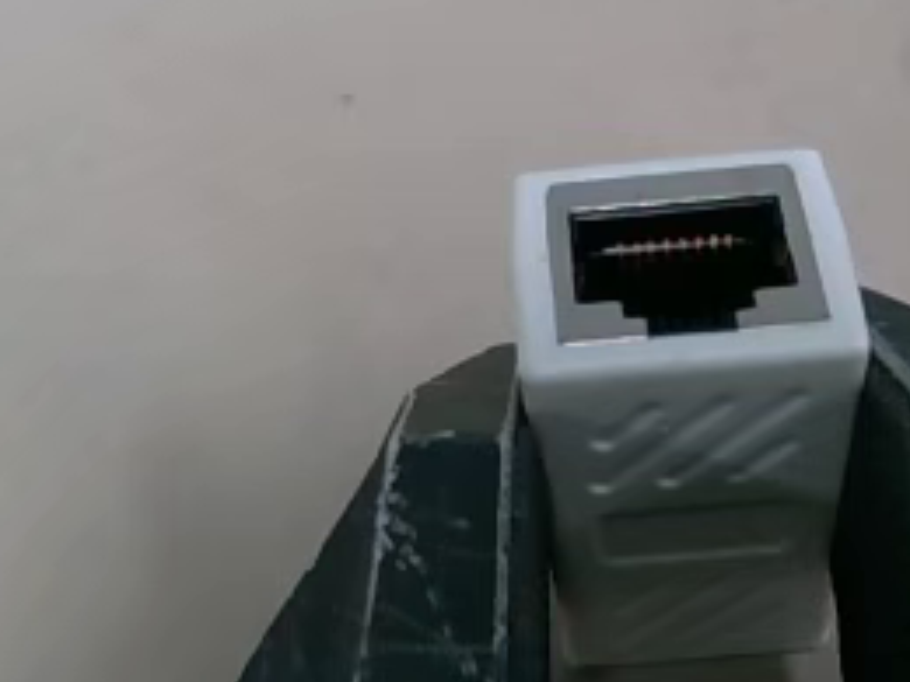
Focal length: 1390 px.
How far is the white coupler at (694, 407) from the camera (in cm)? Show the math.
Real span ≈ 2.0 cm
Endpoints: (529, 420), (860, 396)
Span in the image = √((860 − 529)² + (420 − 396)²) = 332 px
Depth = focal length × real span / span in the image = 1390 × 2.0 / 332 = 8.4 cm
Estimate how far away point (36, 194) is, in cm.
14.3
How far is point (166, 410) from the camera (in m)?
0.12
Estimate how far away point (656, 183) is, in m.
0.09
